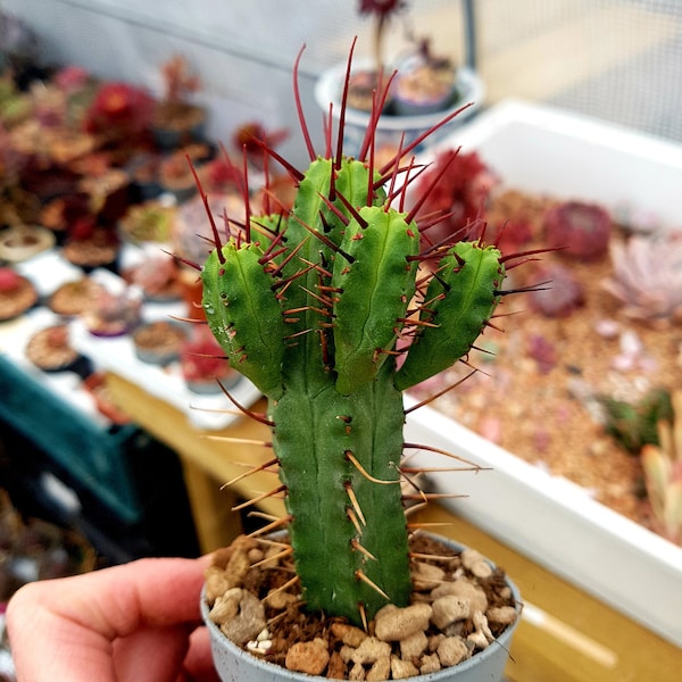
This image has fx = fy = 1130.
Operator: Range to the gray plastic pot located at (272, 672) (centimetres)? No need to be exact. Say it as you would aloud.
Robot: twenty-three centimetres
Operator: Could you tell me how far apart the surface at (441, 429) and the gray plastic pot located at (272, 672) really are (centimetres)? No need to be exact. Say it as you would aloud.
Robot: twelve centimetres
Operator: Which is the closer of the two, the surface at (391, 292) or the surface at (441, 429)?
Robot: the surface at (391, 292)
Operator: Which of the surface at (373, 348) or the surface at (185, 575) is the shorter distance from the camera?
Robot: the surface at (373, 348)
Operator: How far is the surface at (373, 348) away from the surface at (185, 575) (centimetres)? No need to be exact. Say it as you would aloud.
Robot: eleven centimetres
